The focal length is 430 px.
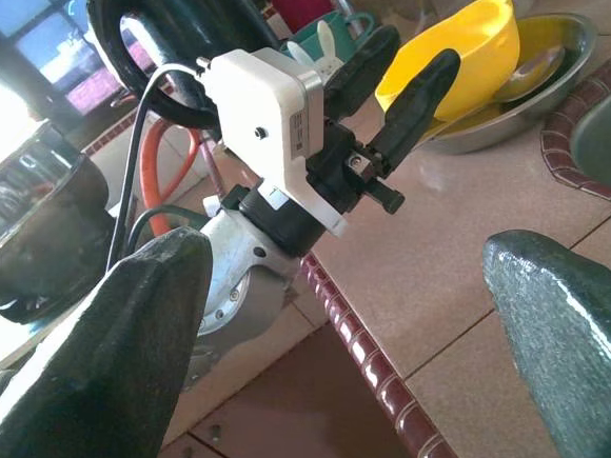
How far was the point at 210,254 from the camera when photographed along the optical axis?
10.3 cm

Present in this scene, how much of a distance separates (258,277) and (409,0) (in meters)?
0.398

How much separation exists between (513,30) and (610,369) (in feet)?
1.029

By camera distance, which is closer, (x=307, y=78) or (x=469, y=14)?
(x=307, y=78)

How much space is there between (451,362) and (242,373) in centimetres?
38.6

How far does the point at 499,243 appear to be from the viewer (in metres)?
0.093

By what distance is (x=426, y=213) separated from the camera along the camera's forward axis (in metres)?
0.298

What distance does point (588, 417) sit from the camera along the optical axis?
0.065 meters

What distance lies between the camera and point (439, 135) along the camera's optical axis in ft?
1.098

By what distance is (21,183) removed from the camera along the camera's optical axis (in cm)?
67.7

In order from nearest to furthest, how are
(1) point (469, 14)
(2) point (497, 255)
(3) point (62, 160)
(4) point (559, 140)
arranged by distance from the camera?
(2) point (497, 255) → (4) point (559, 140) → (1) point (469, 14) → (3) point (62, 160)

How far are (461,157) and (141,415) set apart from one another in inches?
11.90

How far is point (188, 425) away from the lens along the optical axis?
1.858ft

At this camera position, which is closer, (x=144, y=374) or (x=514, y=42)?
(x=144, y=374)

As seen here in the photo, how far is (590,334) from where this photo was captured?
64 mm

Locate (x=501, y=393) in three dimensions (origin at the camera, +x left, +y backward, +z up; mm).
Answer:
(-86, -185, -72)

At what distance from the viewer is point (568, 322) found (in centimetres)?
6.9

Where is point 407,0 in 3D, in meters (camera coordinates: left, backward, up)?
(-0.113, -0.463, 0.255)

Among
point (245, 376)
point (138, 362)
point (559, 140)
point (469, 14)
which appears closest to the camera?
point (138, 362)

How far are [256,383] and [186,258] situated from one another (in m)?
0.513

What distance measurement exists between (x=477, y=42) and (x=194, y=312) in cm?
36.7

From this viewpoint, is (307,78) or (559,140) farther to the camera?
(559,140)

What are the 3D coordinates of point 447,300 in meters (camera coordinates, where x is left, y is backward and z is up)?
(-0.079, -0.235, -0.040)
